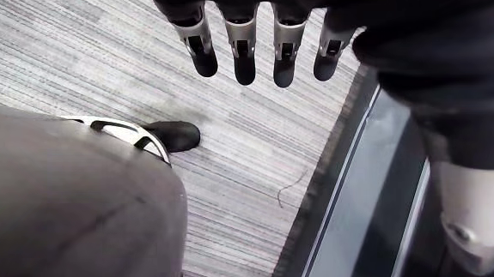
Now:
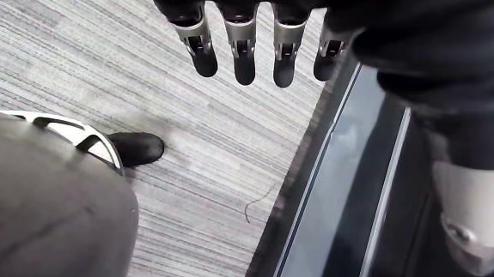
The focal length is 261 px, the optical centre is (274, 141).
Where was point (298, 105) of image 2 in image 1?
[330, 91]
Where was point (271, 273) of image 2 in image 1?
[305, 257]
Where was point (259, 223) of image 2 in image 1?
[291, 208]
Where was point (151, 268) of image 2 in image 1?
[191, 248]
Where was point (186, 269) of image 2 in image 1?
[223, 250]
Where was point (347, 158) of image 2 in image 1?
[383, 144]
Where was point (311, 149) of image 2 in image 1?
[344, 135]
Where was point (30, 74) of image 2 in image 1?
[77, 68]
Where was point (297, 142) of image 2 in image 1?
[329, 129]
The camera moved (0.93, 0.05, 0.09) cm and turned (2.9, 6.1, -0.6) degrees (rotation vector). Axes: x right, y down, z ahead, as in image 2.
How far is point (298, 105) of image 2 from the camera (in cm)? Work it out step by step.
Same point in image 1: (330, 91)
Lens distortion: small
Without the rotation = (330, 91) rotated by (-2.9, -6.1, 0.6) degrees = (302, 106)
Parallax in x = 302 - 298 = 4 px, too small to triangulate
Depth by eye ≈ 71.4 cm
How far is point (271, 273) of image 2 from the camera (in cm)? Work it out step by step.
Same point in image 1: (305, 257)
Lens distortion: small
Without the rotation = (305, 257) rotated by (-2.9, -6.1, 0.6) degrees = (276, 273)
Parallax in x = 276 - 271 = 5 px, too small to triangulate
Depth by eye ≈ 52.5 cm
